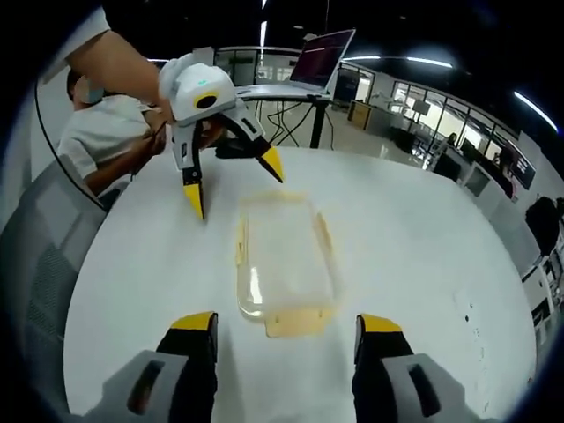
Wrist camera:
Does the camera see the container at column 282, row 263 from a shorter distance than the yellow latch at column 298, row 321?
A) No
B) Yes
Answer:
A)
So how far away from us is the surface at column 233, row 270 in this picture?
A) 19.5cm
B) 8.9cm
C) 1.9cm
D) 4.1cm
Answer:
A)
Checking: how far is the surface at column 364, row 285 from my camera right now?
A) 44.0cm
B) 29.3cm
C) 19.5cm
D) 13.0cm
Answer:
C)
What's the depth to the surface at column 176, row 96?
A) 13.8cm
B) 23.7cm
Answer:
A)
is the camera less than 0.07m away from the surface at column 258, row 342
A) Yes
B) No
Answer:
B)
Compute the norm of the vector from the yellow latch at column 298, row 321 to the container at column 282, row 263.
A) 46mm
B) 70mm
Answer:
B)
